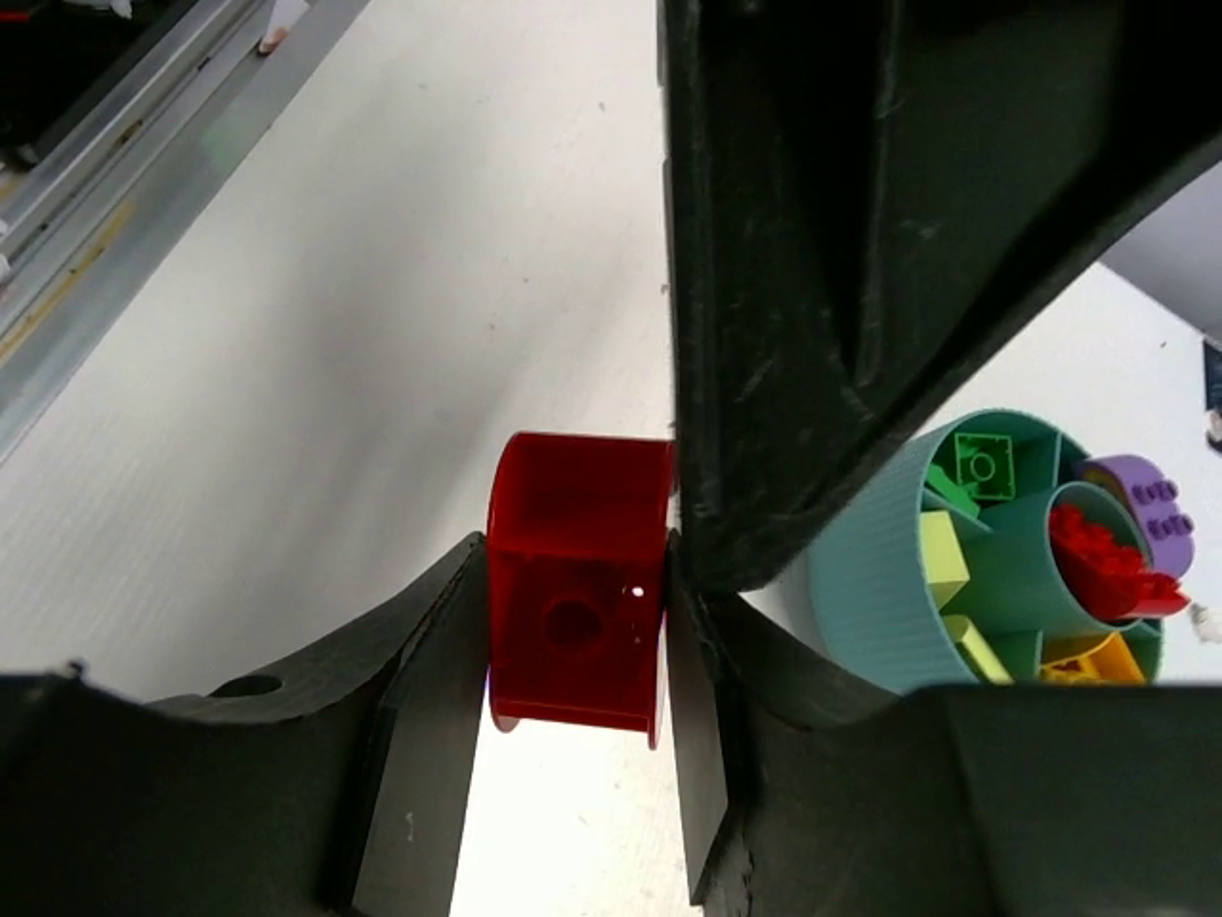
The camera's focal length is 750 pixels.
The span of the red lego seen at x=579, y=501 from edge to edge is 31 millimeters.
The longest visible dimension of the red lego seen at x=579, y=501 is 53 millimeters.
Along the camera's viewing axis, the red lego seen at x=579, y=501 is 137 millimeters out.
